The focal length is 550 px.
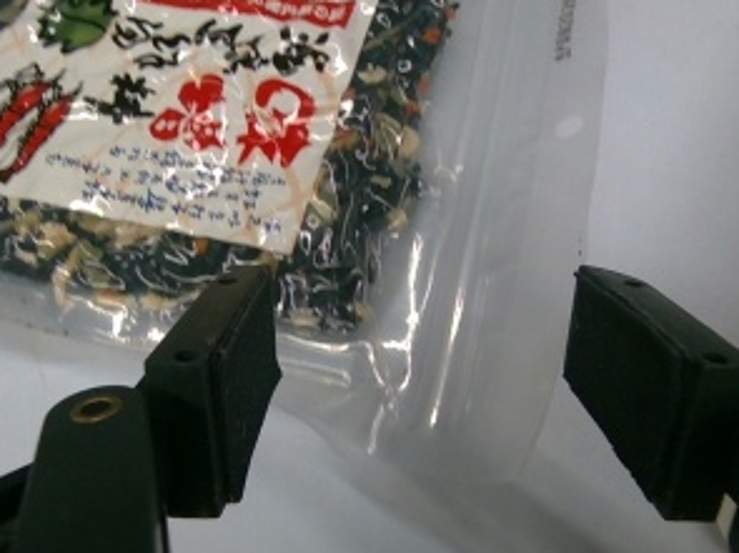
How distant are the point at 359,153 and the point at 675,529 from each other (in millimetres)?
127

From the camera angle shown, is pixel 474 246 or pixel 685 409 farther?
pixel 474 246

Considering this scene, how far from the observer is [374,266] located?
0.491 feet

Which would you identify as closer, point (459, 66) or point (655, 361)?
point (655, 361)

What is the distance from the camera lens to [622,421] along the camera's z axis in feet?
0.269

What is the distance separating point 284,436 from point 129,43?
0.446ft

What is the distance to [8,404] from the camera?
15.3 centimetres

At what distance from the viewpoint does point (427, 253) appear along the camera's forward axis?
16.0 cm

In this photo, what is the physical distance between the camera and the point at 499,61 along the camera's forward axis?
0.188 meters

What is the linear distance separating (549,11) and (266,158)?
0.393 ft

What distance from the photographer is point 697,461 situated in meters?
0.071

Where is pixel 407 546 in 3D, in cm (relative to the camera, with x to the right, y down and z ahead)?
(0.9, 6.4, 12.8)

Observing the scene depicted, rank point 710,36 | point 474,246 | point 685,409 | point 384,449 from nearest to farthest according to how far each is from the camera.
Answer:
point 685,409
point 384,449
point 474,246
point 710,36

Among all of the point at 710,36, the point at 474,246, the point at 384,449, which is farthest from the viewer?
the point at 710,36

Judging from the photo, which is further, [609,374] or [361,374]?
[361,374]

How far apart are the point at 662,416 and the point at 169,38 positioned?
178mm

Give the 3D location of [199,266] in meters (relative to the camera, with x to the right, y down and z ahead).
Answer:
(-0.046, -0.003, 0.148)

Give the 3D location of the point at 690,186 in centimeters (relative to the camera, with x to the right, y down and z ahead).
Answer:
(9.6, -2.7, 16.2)

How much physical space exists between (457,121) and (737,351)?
125 millimetres

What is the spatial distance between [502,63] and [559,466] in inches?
5.22

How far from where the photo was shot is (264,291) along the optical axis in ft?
0.310

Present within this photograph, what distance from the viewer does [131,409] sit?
66 millimetres

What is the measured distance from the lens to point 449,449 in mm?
137
